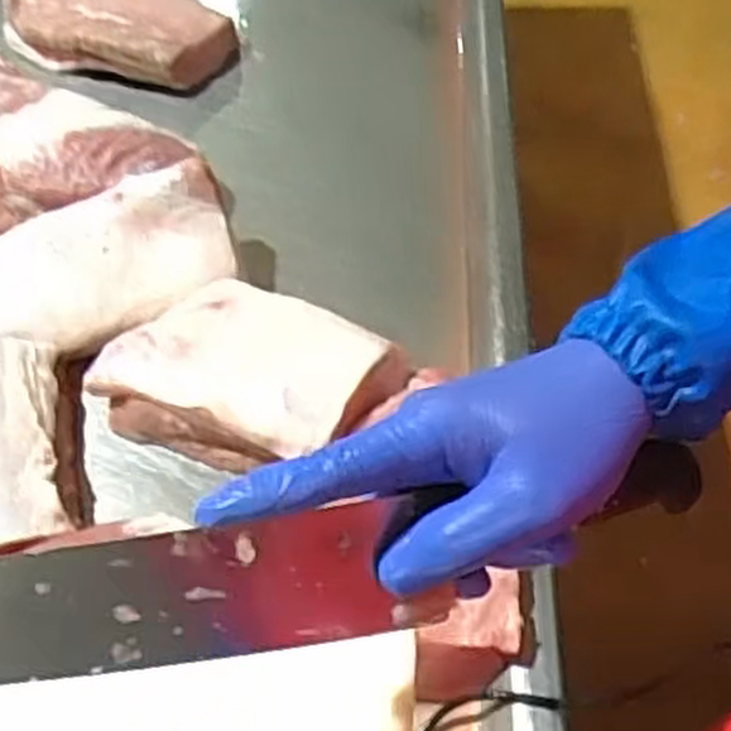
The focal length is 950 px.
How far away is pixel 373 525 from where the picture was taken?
1.127ft

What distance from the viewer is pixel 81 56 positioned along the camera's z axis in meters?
0.929

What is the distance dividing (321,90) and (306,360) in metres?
0.411

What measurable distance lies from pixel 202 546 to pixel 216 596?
0.061 ft

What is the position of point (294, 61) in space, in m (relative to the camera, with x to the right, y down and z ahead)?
(-0.069, -0.304, 0.969)

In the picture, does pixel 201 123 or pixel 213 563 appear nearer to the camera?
pixel 213 563

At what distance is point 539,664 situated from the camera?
52.9cm

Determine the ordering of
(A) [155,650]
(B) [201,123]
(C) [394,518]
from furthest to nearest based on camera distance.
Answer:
(B) [201,123]
(C) [394,518]
(A) [155,650]

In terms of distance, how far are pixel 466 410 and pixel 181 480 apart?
0.359m

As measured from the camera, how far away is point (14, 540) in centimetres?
57.0

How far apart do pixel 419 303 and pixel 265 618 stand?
1.500 ft

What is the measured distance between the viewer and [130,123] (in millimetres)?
784

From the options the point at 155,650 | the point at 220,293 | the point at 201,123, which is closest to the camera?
the point at 155,650

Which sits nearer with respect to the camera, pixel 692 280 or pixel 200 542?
pixel 200 542

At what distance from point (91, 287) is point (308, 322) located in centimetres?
17.3

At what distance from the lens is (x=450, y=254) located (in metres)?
0.782

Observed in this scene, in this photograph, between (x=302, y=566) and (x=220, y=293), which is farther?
(x=220, y=293)

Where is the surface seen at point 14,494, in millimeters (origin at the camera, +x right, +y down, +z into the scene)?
(-211, 79, 587)

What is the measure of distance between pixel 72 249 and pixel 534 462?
0.481m

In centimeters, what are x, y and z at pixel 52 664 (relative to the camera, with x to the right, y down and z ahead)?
(-9.7, 9.3, 29.8)

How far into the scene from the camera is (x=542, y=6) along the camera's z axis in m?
2.337

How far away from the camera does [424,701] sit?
544mm

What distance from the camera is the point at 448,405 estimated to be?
339 mm
